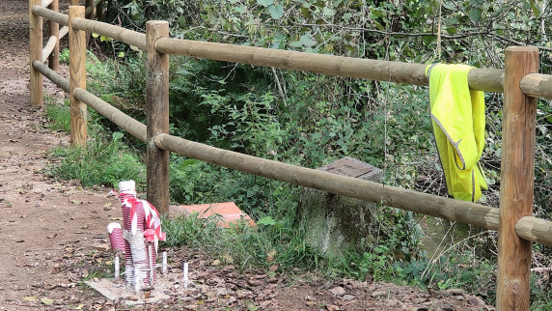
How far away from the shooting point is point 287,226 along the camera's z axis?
507 cm

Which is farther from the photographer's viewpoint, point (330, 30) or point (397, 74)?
point (330, 30)

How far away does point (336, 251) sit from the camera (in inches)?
193

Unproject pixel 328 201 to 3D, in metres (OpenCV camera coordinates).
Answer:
(0.30, 0.26, 4.97)

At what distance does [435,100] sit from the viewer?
372 cm

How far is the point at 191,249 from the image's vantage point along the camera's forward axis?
17.0ft

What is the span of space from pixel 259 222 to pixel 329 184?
3.18ft

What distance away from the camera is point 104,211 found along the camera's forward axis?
6192 mm

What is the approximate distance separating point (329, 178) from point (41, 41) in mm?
6097

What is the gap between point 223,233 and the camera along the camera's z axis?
5.22 metres

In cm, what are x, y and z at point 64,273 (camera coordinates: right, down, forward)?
(-120, 67, 492)

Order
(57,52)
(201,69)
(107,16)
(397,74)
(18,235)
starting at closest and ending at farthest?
(397,74) → (18,235) → (201,69) → (57,52) → (107,16)

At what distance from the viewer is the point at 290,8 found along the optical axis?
6369mm

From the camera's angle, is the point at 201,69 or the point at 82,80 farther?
the point at 201,69

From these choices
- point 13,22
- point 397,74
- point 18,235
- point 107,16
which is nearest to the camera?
point 397,74

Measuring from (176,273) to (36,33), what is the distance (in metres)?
5.56

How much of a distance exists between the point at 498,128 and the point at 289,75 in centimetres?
236

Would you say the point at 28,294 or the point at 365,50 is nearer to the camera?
the point at 28,294

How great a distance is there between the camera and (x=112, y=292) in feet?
14.9

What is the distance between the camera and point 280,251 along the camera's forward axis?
492 centimetres

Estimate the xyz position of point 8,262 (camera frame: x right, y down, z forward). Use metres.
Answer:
(-1.59, 0.63, 5.13)

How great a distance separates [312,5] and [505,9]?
4.30ft

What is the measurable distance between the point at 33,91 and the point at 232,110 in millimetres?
2797
